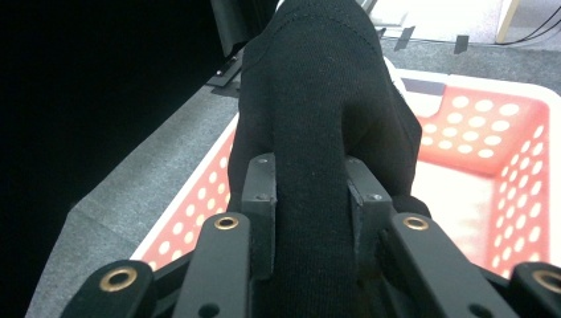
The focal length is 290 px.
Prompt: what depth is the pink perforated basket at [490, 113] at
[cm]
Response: 21.0 centimeters

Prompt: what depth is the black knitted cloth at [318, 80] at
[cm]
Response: 8.6 centimeters

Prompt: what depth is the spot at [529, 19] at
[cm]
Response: 124.0 centimeters

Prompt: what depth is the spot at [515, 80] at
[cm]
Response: 114.2 centimeters

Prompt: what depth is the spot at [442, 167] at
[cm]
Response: 25.7 centimeters

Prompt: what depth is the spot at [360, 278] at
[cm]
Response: 7.2 centimeters

